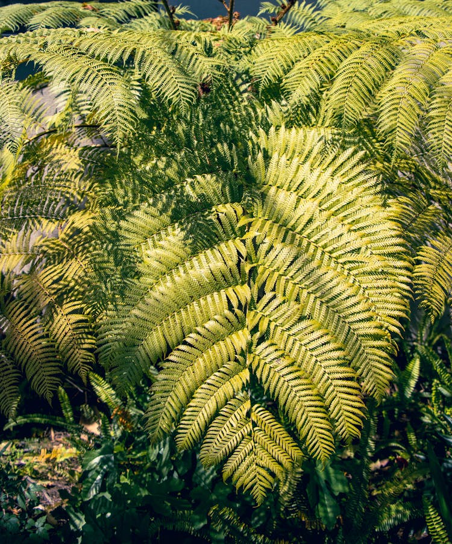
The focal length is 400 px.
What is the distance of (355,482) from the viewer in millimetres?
2018

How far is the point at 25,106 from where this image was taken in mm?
2027

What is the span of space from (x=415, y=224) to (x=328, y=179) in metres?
0.51

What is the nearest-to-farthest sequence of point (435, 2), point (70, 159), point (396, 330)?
1. point (396, 330)
2. point (70, 159)
3. point (435, 2)

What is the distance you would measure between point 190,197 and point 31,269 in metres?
0.75

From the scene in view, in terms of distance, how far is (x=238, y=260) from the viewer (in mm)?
1628

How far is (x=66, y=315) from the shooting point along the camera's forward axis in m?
1.56

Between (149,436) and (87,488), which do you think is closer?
(149,436)

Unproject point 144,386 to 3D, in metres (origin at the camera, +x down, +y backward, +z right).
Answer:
(0.69, -2.44, -0.49)

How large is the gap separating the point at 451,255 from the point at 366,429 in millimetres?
1065

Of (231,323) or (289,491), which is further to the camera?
(289,491)

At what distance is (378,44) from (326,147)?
1.59ft

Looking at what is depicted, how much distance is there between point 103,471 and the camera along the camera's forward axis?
6.88ft

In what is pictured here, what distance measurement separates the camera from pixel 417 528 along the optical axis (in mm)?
2014

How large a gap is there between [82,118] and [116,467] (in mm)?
1836

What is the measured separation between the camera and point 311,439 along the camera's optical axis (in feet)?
4.09

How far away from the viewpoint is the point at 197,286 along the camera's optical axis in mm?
1356

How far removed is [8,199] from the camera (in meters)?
1.76

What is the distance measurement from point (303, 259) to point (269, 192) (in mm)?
301

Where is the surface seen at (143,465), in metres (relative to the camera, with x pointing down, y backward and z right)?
(1.06, -2.20, -0.45)

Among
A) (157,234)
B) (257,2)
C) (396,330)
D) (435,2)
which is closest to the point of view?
(396,330)

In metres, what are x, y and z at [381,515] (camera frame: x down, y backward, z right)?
(1.15, -1.89, 0.73)

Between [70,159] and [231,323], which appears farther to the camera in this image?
[70,159]
